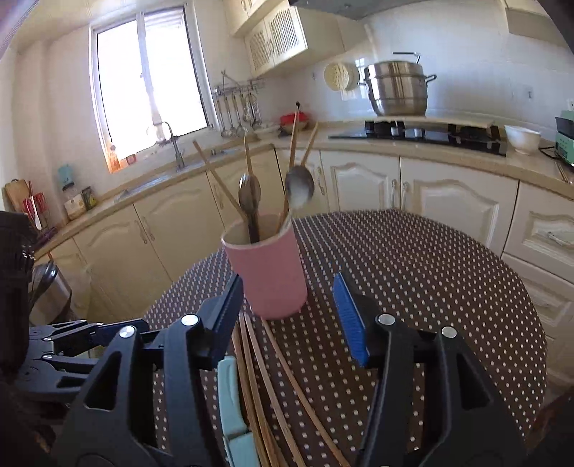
Query: I want to know how far pixel [220, 195] is from the camera. Roughly is fine. Use a full sentence.
Result: The camera is separated from pixel [220, 195] by 117cm.
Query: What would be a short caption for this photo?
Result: Robot gripper in a kitchen
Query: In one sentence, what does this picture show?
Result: A robot gripper's fingers reach over a dotted tablecloth in a kitchen, where a pink cup holds several utensils and more utensils lie in front of it.
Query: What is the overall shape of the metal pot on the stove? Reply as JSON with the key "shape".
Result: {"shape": "cylindrical"}
Query: Would you say pixel [201, 169] or pixel [222, 282] is farther from the camera? Use a full sentence.
Result: Comparing pixel [201, 169] with pixel [222, 282], the object at greater depth is pixel [201, 169].
Query: How much distance separates the camera from the pink cup @ [269, 276]? Roughly is fine. Use a full sentence.
Result: Looking through the camera, the pink cup @ [269, 276] is about 22cm away.
